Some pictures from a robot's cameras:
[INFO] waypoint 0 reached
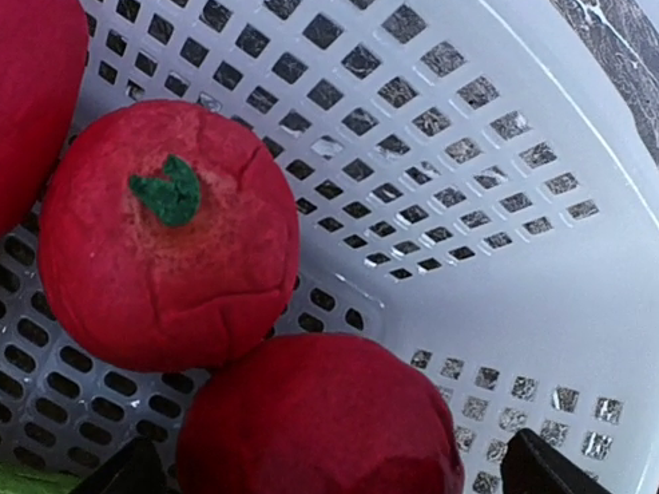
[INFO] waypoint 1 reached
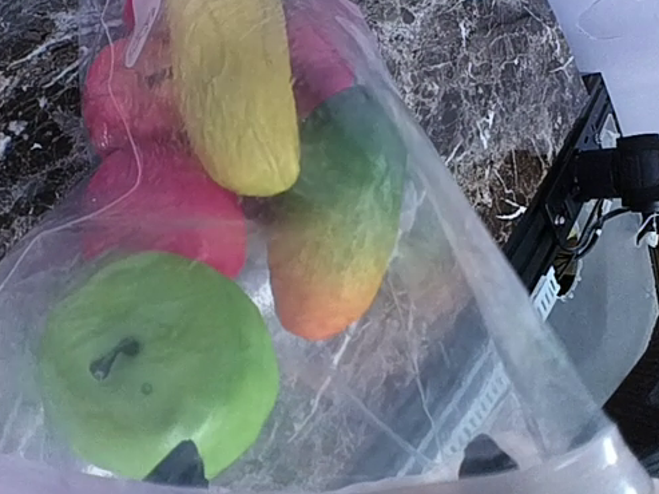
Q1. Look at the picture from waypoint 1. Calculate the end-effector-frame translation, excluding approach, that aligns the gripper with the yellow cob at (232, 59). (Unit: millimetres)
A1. 38 millimeters to the left and 75 millimeters up in the gripper frame.

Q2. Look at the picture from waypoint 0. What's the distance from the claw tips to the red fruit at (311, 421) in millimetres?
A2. Around 17 millimeters to the red fruit at (311, 421).

